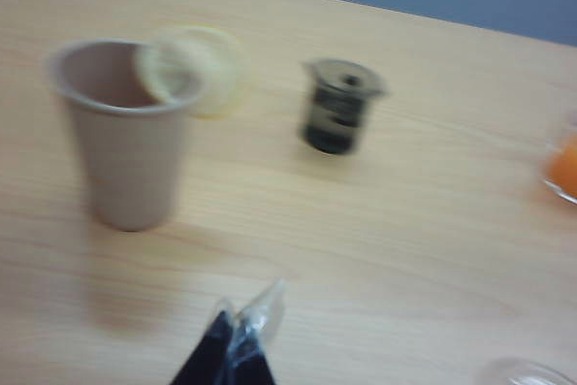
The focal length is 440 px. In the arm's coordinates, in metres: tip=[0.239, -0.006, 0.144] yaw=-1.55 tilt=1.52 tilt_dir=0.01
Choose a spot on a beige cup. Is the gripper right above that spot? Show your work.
Beige cup: pixel (126, 138)
Where the gripper would land: below the image
Gap right in the image ≈ -0.059 m
Gap up in the image ≈ 0.123 m
Image right, in the arm's axes = (cos(yaw), sin(yaw)) = (cos(-1.55), sin(-1.55)) = (0.021, -1.000)
Image up, in the arm's axes = (-sin(yaw), cos(yaw)) = (1.000, 0.021)
Move = gap right * image right + gap up * image up = -0.059 * (0.021, -1.000) + 0.123 * (1.000, 0.021) = (0.122, 0.062) m
New position = tip + move = (0.239, -0.006) + (0.122, 0.062) = (0.361, 0.056) m
Distance to move = sqrt(0.122^2 + 0.062^2) = 0.137 m
Lined up (within 0.02 m)? 0.137 >= 0.02, so no
